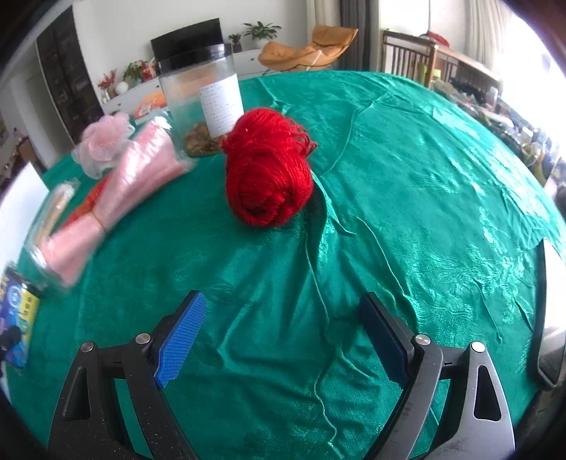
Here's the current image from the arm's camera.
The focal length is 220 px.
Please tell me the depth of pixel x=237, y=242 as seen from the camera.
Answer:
148 mm.
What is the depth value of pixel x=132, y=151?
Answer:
152 mm.
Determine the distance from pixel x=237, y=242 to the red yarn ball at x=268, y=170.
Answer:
54 mm.
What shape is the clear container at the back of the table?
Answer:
A cylinder
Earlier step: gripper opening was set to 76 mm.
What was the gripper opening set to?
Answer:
The gripper opening was set to 76 mm.
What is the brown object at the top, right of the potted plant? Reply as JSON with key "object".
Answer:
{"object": "chair"}
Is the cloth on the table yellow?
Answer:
No, it's green.
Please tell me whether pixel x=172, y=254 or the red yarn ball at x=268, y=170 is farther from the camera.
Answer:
Pixel x=172, y=254.
